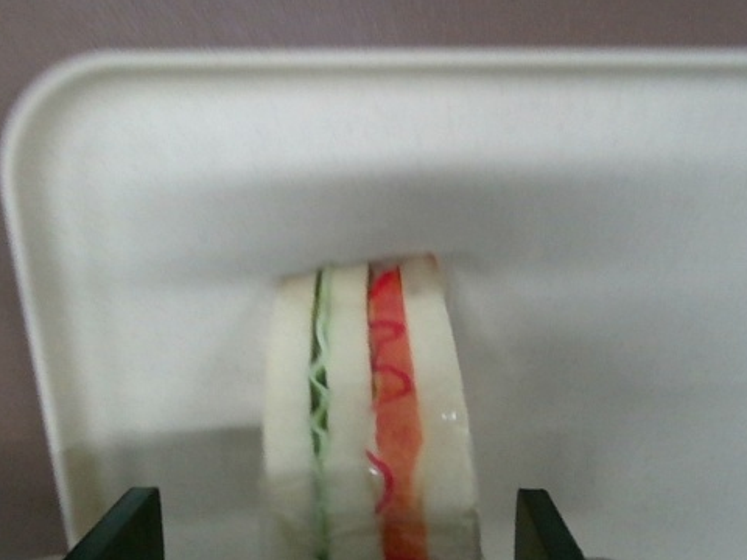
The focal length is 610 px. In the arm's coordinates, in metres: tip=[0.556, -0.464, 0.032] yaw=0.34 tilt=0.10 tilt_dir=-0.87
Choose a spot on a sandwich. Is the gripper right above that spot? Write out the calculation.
Sandwich: pixel (372, 453)
Spot straight below the gripper: (343, 496)
Offset right in the image: about 0.008 m
Offset up in the image: about 0.023 m
Image right, in the arm's axes = (cos(yaw), sin(yaw)) = (cos(0.34), sin(0.34)) = (0.943, 0.333)
Image up, in the arm's axes = (-sin(yaw), cos(yaw)) = (-0.333, 0.943)
Move = offset right * image right + offset up * image up = 0.008 * (0.943, 0.333) + 0.023 * (-0.333, 0.943) = (0.000, 0.024) m
New position = tip + move = (0.556, -0.464) + (0.000, 0.024) = (0.556, -0.440) m
Distance to move = sqrt(0.000^2 + 0.024^2) = 0.024 m
Lined up (within 0.02 m)? 0.024 >= 0.02, so no
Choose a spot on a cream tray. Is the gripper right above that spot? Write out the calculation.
Cream tray: pixel (665, 203)
Spot straight below the gripper: (343, 496)
Offset right in the image: about 0.097 m
Offset up in the image: about 0.075 m
Image right, in the arm's axes = (cos(yaw), sin(yaw)) = (cos(0.34), sin(0.34)) = (0.943, 0.333)
Image up, in the arm's axes = (-sin(yaw), cos(yaw)) = (-0.333, 0.943)
Move = offset right * image right + offset up * image up = 0.097 * (0.943, 0.333) + 0.075 * (-0.333, 0.943) = (0.066, 0.103) m
New position = tip + move = (0.556, -0.464) + (0.066, 0.103) = (0.622, -0.361) m
Distance to move = sqrt(0.066^2 + 0.103^2) = 0.122 m
Lined up (within 0.02 m)? 0.122 >= 0.02, so no
